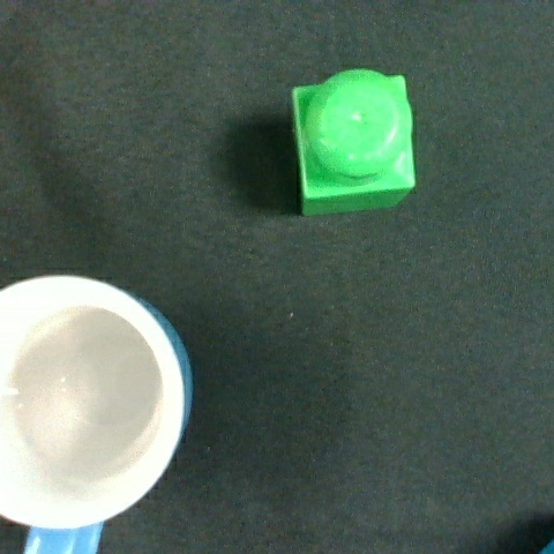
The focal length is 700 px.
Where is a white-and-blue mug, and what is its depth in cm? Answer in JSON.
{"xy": [58, 398], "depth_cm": 21.3}
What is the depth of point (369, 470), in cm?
22.8
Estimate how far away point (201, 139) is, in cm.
23.0
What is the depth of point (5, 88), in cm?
23.0
